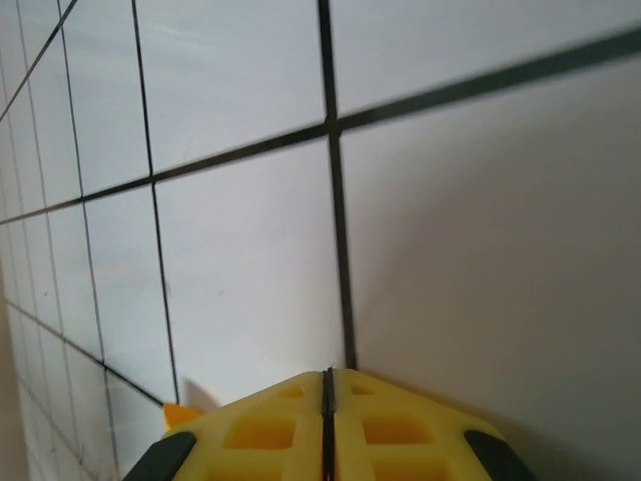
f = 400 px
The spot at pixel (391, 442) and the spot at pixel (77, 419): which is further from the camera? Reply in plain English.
The spot at pixel (77, 419) is the farther one.

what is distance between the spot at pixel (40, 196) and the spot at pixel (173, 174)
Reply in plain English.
About 23.4 cm.

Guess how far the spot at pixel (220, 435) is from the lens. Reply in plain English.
Approximately 6.3 cm.

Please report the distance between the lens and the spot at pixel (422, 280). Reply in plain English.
It's roughly 7.8 cm from the lens.

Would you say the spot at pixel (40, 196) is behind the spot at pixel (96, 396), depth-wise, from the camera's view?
Yes

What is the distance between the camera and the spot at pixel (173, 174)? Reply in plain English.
The spot at pixel (173, 174) sits about 14.6 cm away.

